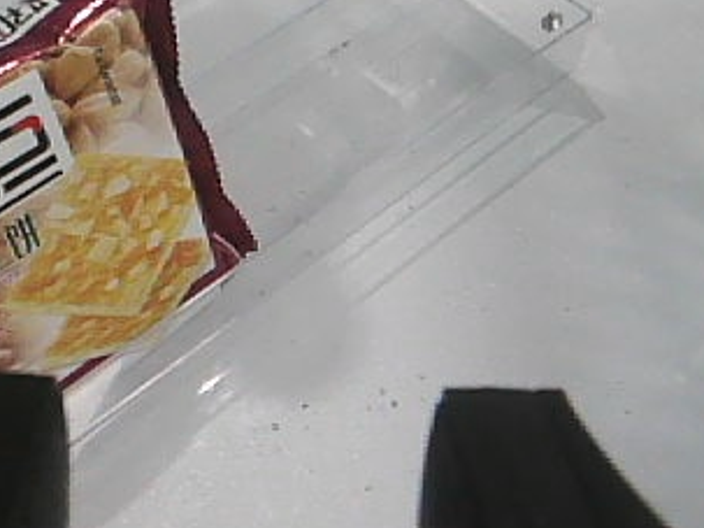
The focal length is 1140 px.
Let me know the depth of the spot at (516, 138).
I'd estimate 0.462 m.
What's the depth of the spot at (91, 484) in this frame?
Estimated at 0.370 m.
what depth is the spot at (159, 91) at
Looks like 0.337 m.
